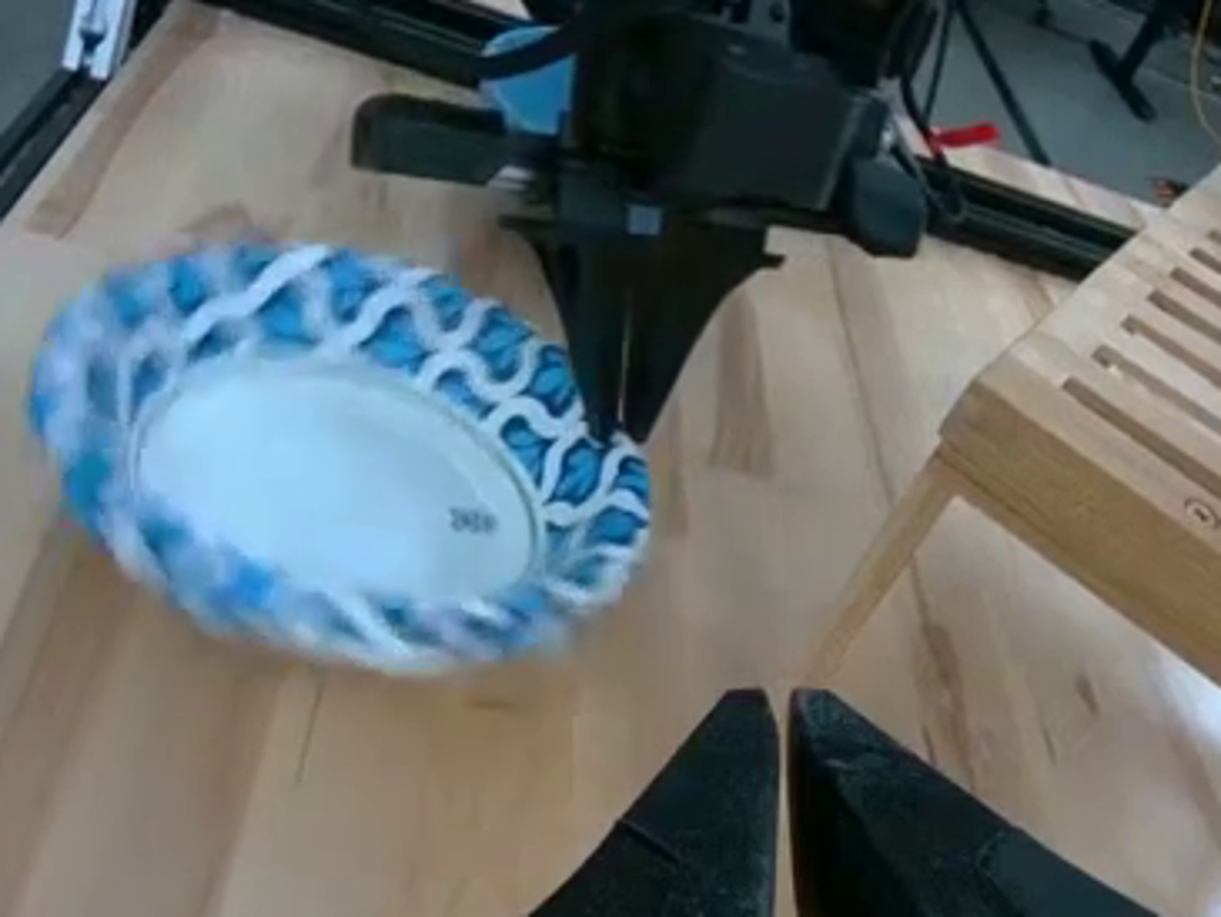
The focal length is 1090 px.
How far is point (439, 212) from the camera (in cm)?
52.1
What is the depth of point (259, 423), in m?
0.355
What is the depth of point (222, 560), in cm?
27.8
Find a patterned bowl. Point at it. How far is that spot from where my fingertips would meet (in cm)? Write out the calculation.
Where the fingertips would meet: at (800, 754), depth ~ 10.9 cm
Patterned bowl: at (342, 473), depth ~ 36.2 cm
Ahead = object depth - fingertip depth = 36.2 - 10.9 = 25.3 cm
Right of the fingertips ~ -12.8 cm
Down from the fingertips ~ -5.0 cm
Total distance = sqrt(ahead**2 + right**2 + down**2) = sqrt(25.3**2 + (-12.8)**2 + (-5.0)**2) = 28.8 cm
